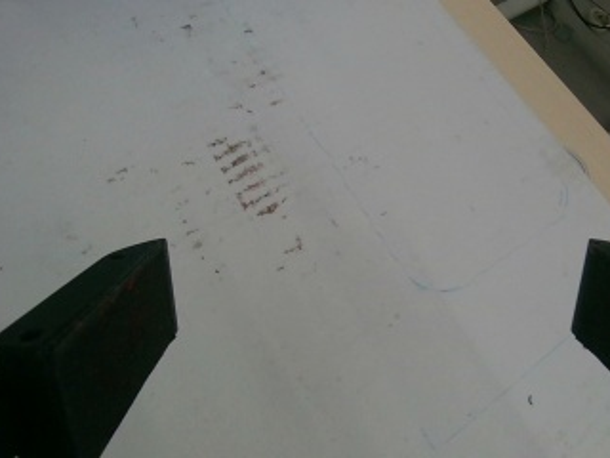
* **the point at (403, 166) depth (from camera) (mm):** 328
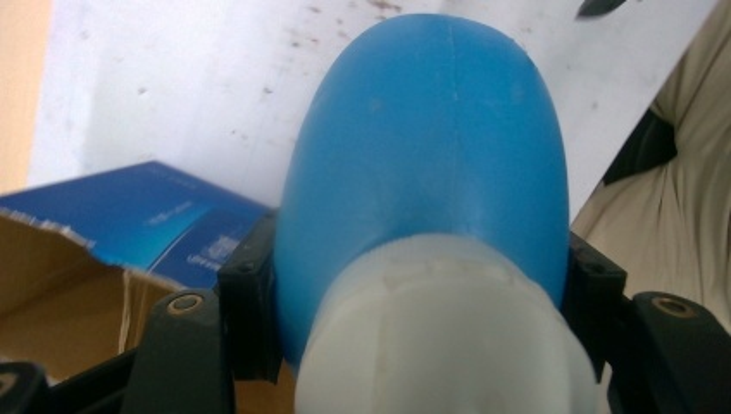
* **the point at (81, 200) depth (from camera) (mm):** 248
